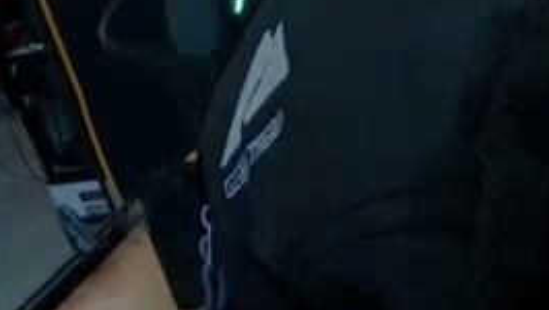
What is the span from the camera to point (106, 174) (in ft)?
5.690

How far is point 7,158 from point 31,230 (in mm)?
1094

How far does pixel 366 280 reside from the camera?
0.091 meters

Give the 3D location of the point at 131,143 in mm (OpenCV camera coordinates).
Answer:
(-332, -22, 1671)

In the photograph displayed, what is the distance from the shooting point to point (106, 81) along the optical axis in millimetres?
1618

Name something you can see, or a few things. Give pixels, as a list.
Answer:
- pale triangle logo (250, 106)

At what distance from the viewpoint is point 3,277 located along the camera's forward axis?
2861 mm

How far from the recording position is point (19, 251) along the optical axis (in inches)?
120.72

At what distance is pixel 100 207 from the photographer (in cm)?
319.4

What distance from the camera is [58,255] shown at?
2.950m

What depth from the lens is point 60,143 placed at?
317.4 cm

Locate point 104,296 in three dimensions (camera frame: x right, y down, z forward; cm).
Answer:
(-16.0, 13.6, 66.1)

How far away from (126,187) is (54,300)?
3.570ft

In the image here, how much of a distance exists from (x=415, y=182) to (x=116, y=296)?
600mm
